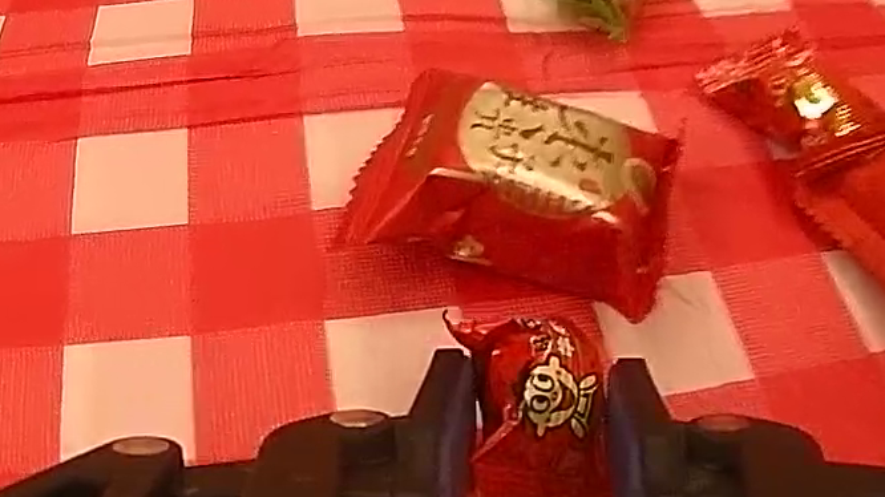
1. Determine the physical width of the red pack seen at column 506, row 180.
about 3.6 cm
2. How long is the red pack seen at column 506, row 180, as best you can tell?
about 6.2 cm
3. What's the range from the camera to the red pack seen at column 506, row 180?
about 18.8 cm
